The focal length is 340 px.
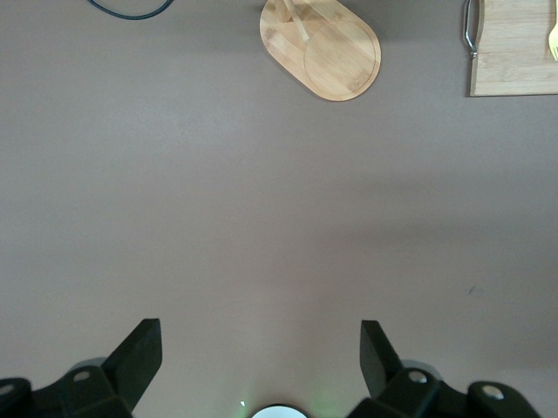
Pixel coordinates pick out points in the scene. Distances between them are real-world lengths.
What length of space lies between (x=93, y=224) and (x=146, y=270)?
0.434 ft

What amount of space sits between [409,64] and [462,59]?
89 mm

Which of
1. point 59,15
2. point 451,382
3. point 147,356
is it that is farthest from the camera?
point 451,382

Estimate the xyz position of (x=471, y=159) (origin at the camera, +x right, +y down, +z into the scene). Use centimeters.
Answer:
(33.9, -9.5, 60.0)

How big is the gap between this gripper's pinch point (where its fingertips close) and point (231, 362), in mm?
591

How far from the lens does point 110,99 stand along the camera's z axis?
59.9cm

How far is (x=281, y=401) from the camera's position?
2.325 ft

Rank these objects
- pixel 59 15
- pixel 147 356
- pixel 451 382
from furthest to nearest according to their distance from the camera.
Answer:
1. pixel 451 382
2. pixel 59 15
3. pixel 147 356

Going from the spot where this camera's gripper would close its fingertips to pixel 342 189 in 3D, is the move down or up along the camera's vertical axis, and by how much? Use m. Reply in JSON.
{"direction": "up", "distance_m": 0.105}

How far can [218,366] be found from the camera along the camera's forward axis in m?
0.696

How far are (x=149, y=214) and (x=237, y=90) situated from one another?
28.2cm

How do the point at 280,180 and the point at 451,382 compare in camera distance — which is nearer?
the point at 280,180

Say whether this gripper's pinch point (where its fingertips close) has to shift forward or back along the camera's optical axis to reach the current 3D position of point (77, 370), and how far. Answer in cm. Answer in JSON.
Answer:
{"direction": "back", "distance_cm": 5.9}

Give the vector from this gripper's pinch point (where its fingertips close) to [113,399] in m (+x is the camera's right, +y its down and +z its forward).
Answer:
(-0.033, -0.014, -0.077)

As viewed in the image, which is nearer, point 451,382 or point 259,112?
point 259,112

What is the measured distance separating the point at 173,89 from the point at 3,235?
0.445 meters

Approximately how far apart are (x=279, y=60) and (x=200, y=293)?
456mm

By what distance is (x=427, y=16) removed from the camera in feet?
1.826

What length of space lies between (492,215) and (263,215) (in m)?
0.421

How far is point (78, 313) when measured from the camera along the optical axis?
0.682 metres

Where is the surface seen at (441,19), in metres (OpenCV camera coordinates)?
(0.266, -0.322, 0.557)

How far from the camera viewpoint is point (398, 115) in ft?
1.932

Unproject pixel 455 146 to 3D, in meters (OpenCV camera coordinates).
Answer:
(0.308, -0.117, 0.596)

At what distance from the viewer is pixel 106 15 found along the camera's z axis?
571mm

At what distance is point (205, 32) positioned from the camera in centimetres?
57.2

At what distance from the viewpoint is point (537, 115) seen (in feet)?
1.907

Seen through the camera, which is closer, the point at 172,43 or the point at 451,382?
the point at 172,43
